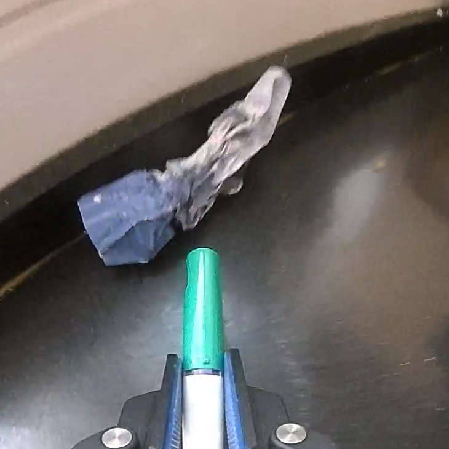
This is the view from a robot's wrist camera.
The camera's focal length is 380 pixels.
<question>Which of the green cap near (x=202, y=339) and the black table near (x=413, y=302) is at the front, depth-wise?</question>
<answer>The green cap.</answer>
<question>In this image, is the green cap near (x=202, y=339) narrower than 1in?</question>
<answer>Yes.</answer>
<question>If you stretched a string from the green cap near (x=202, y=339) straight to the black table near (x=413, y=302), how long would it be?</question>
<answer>105mm.</answer>
